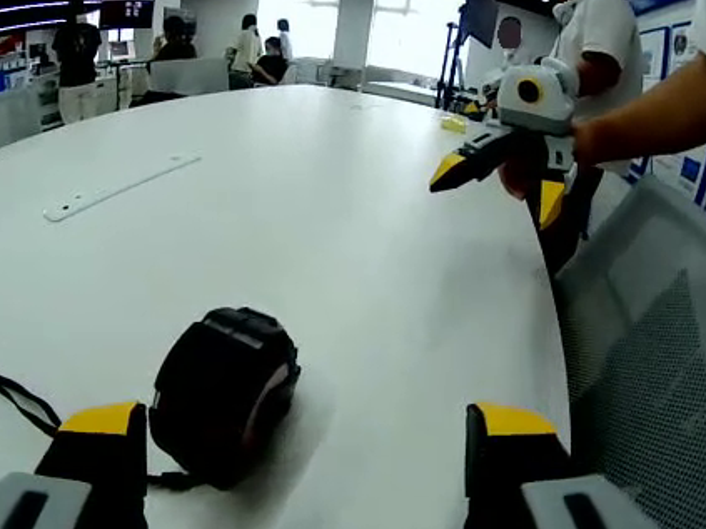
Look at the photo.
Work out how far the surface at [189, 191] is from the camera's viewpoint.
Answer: About 442 mm.
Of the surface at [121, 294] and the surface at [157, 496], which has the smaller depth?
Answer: The surface at [157, 496].
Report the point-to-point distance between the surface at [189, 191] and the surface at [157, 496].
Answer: About 401 mm.
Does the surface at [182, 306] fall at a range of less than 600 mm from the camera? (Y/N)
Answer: Y.
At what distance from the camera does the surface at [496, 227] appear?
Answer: About 503 mm.
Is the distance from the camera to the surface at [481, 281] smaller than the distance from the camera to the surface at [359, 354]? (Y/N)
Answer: N.
